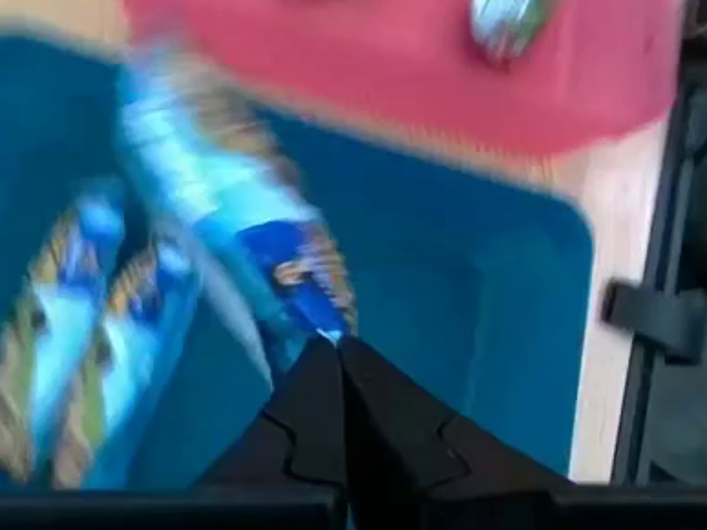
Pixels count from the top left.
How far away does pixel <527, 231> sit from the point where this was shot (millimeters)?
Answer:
300 mm
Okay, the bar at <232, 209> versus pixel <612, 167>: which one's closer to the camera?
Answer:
the bar at <232, 209>
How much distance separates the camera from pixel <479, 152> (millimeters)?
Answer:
342 mm
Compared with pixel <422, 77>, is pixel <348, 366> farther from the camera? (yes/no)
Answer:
no
